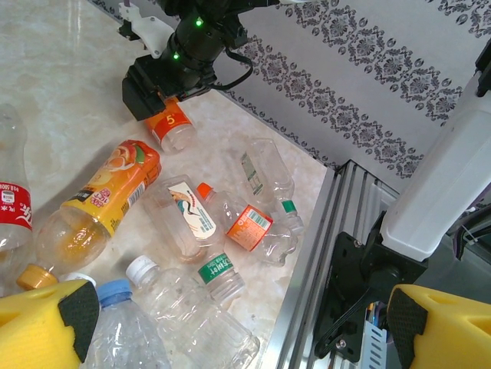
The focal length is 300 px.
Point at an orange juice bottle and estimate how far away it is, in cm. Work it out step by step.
Location: (74, 236)
Endpoints: (23, 288), (156, 151)
Span in the image = sqrt((156 - 23)**2 + (288 - 151)**2) = 191 px
Actual span ~ 20.1 cm
Distance = focal length * actual span / span in the image = 300 * 20.1 / 191 = 31.6 cm
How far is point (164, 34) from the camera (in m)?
0.385
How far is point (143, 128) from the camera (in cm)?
48.1
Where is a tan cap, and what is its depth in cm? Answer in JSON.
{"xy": [34, 277], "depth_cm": 27.1}
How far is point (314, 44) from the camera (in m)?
0.563
